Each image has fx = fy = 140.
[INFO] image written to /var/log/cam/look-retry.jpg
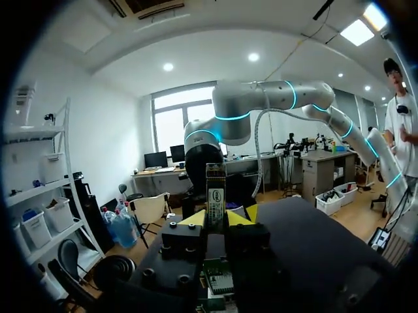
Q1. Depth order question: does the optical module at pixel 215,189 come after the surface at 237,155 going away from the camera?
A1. No

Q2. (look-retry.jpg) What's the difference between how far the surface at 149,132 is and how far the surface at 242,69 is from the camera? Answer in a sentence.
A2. Depth-wise, the surface at 149,132 exceeds the surface at 242,69 by 0.78 m.

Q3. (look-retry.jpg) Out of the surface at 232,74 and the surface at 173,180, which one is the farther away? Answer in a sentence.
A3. Of the surface at 232,74 and the surface at 173,180, the one sitting further away is the surface at 173,180.

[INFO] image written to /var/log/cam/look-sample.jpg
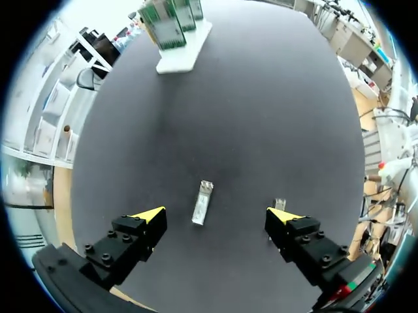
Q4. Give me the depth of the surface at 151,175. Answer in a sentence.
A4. The estimated depth of the surface at 151,175 from the camera is 0.18 m.

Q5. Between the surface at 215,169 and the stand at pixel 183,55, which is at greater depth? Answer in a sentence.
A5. Of the surface at 215,169 and the stand at pixel 183,55, the one with the larger depth is the stand at pixel 183,55.

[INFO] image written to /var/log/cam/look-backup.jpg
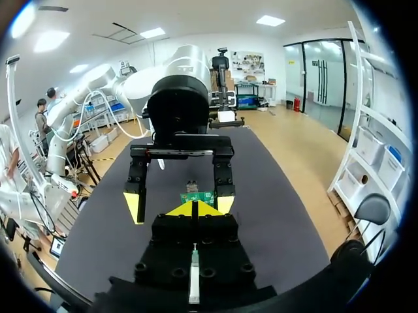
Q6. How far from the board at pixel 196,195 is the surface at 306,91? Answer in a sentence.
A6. The board at pixel 196,195 lies at a distance from the surface at 306,91 of about 4.49 m.

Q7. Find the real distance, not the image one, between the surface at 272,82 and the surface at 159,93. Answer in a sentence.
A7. In the real scene, the surface at 272,82 and the surface at 159,93 are separated by 4.58 m, point to point.

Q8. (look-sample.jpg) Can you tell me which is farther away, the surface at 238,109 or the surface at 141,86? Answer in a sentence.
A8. Between the surface at 238,109 and the surface at 141,86, the greater distance from the camera belongs to the surface at 141,86.

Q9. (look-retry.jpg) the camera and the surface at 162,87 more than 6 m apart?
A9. No

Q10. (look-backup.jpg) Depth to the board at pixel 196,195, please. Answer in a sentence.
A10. From where the picture was taken, the board at pixel 196,195 is about 0.18 m away.

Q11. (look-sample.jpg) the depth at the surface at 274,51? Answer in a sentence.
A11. The distance between the lens and the surface at 274,51 is 0.21 m.

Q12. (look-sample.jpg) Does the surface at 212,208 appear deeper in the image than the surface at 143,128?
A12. No

